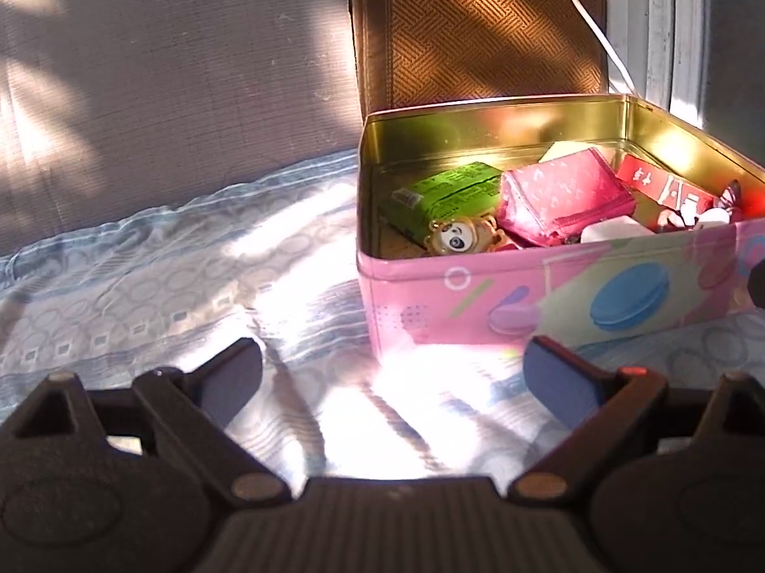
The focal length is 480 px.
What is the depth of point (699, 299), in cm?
24.8
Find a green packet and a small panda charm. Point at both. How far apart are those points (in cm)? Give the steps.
Green packet: pixel (461, 192), depth ~ 39.5 cm
Small panda charm: pixel (461, 235), depth ~ 32.8 cm
Difference in the image plane ~ 3.6 cm
Depth difference = 39.5 - 32.8 = 6.7 cm
Total distance = sqrt(difference in the image plane**2 + depth difference**2) = sqrt(3.6**2 + 6.7**2) = 7.6 cm
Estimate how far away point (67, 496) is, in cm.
4.7
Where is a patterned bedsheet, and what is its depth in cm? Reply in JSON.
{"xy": [260, 258], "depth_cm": 38.7}
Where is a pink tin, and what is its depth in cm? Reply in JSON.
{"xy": [582, 293], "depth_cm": 24.0}
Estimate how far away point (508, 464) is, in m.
0.196
